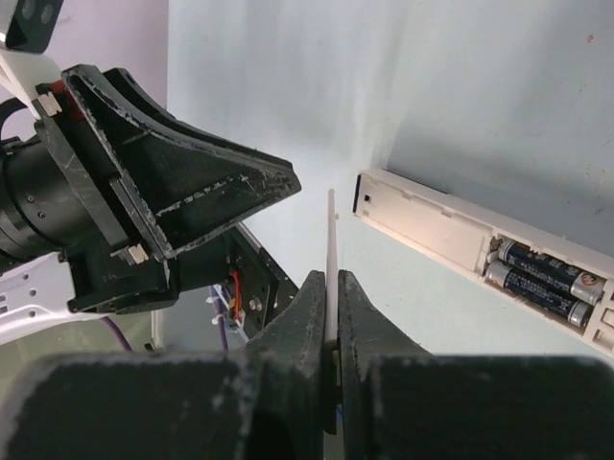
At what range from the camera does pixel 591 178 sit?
159mm

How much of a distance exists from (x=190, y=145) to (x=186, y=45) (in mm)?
348

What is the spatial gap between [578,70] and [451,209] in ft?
0.252

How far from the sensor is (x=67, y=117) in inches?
8.03

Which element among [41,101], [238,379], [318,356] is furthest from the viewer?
[41,101]

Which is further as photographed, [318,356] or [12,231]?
[12,231]

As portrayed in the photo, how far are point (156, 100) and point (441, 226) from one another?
22.37 inches

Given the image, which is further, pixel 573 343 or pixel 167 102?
pixel 167 102

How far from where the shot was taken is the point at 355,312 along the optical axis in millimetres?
100

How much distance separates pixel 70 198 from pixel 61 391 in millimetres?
216

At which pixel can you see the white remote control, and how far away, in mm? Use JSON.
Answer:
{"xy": [460, 229], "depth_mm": 189}

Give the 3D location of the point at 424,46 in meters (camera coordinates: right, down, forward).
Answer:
(0.064, -0.099, 0.218)

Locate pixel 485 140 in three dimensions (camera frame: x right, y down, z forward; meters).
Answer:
(0.087, -0.044, 0.195)

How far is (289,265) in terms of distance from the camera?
1.231 feet

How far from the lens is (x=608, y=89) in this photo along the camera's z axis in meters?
0.149

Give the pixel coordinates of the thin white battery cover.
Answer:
[331, 241]

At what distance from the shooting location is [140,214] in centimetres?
21.5

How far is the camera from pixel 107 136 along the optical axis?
205mm

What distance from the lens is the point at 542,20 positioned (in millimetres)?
166
